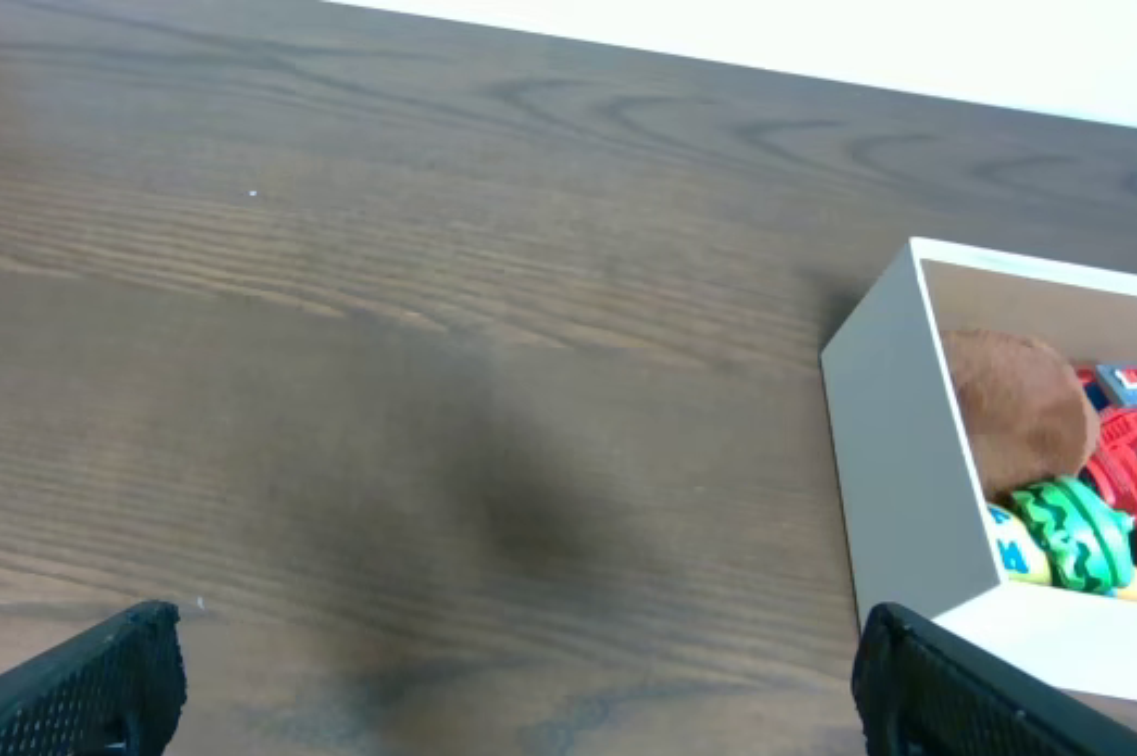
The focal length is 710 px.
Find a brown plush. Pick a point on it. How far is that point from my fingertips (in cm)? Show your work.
Where the fingertips would meet: pixel (503, 641), depth ≈ 9.5 cm
Brown plush: pixel (1022, 402), depth ≈ 32.6 cm
Ahead = object depth - fingertip depth = 32.6 - 9.5 = 23.1 cm
Right of the fingertips ≈ 24.0 cm
Down from the fingertips ≈ -2.9 cm
Total distance = √(ahead² + right² + down²) = √(23.1² + 24.0² + (-2.9)²) = 33.4 cm
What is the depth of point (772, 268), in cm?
47.9
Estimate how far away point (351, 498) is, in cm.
35.4
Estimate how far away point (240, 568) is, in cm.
32.9
